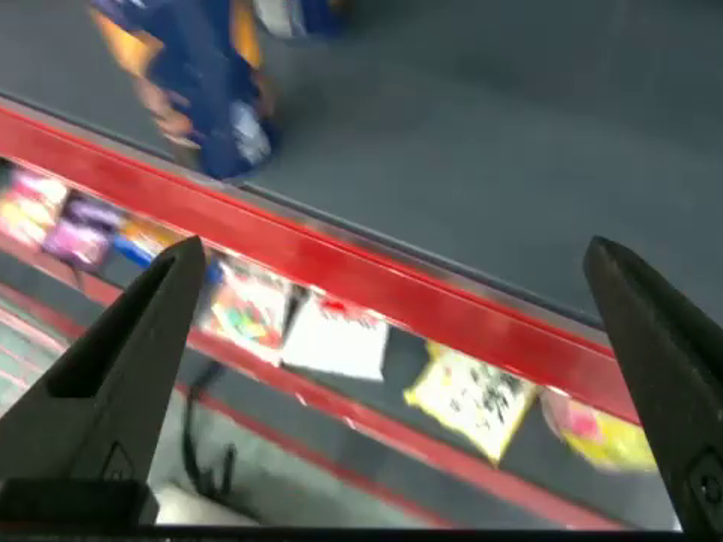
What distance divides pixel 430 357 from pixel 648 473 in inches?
11.20

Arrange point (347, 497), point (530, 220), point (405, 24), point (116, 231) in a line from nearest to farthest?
1. point (530, 220)
2. point (405, 24)
3. point (116, 231)
4. point (347, 497)

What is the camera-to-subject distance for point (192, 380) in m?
1.072

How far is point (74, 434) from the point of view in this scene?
0.070m

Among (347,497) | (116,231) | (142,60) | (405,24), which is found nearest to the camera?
(142,60)

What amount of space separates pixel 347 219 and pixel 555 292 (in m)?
0.112

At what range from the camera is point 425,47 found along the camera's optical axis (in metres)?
0.336

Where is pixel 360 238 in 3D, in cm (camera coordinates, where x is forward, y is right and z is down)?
(26.5, 0.0, -1.7)

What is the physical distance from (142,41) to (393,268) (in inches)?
5.96

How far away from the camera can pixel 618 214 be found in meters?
0.265

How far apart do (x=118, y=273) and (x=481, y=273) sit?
638 millimetres

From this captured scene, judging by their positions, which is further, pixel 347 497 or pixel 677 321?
pixel 347 497

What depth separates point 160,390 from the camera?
0.321 feet

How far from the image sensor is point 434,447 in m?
0.612

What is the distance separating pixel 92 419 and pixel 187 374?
107.9 cm

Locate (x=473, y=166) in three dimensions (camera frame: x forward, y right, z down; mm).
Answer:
(284, 64, -60)

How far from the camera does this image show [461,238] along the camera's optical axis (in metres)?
0.260

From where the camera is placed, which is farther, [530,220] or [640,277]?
[530,220]

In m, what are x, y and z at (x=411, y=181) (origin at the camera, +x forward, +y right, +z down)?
(0.279, 0.029, -0.050)

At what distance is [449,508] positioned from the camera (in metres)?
0.949

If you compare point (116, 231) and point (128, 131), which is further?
point (116, 231)

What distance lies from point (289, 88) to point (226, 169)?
3.26 inches

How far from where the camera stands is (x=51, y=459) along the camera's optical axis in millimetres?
66
